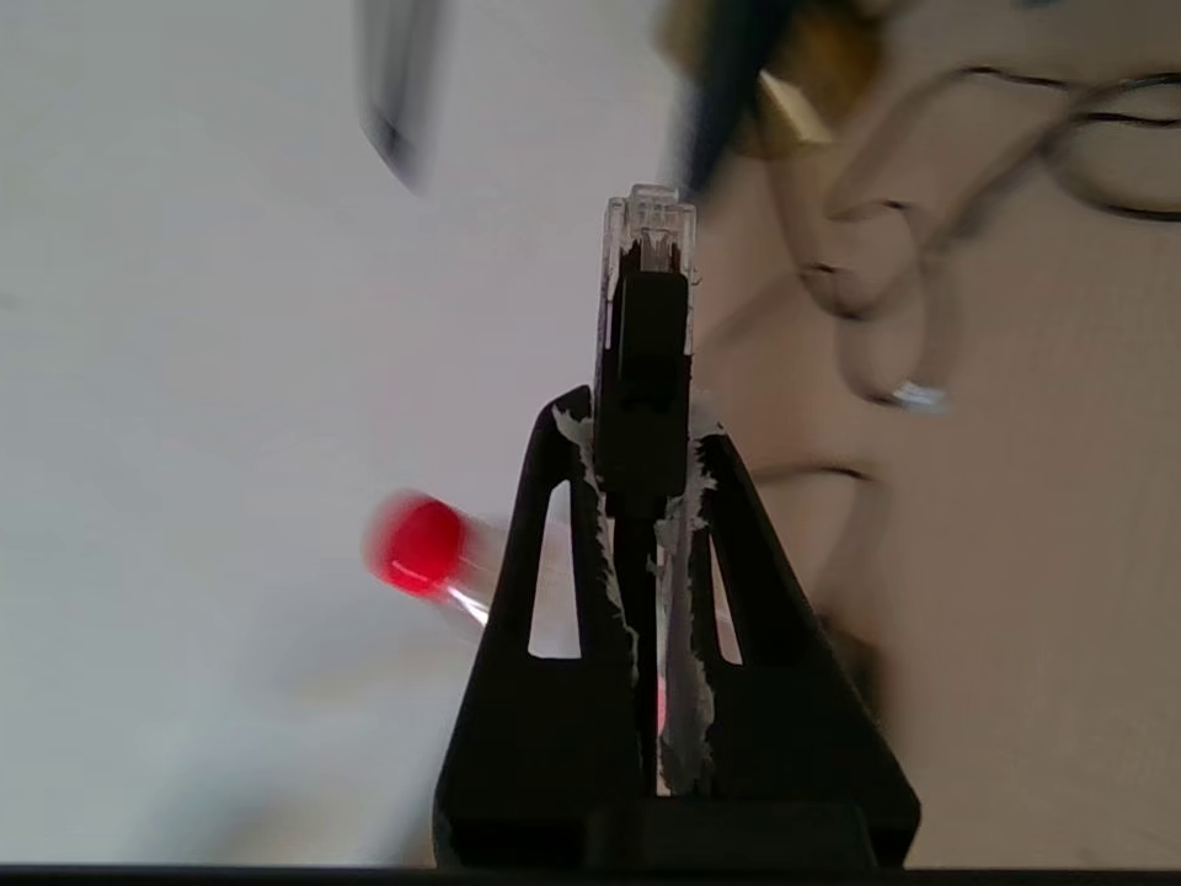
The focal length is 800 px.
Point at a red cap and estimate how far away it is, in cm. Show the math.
Location: (422, 530)
Endpoints: (397, 588), (438, 499)
Size in pixels = √((438 - 397)² + (588 - 499)²) = 98 px
Physical size ≈ 3.2 cm
Depth = focal length × physical size / size in pixels = 800 × 3.2 / 98 = 26.1 cm
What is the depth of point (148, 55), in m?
0.361
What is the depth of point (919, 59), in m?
0.499
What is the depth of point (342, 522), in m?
0.441
